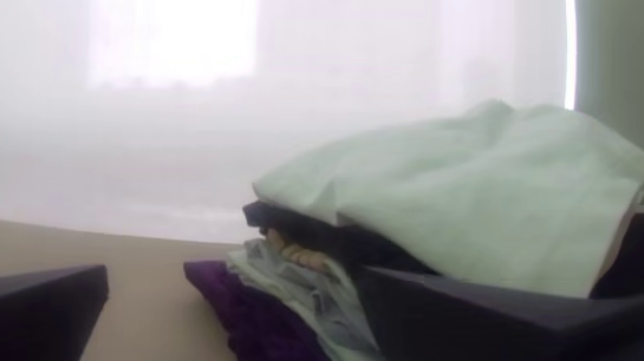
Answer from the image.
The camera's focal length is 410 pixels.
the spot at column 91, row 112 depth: 614 millimetres
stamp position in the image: stamp not found
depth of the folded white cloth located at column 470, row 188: 190 millimetres
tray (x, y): tray not found
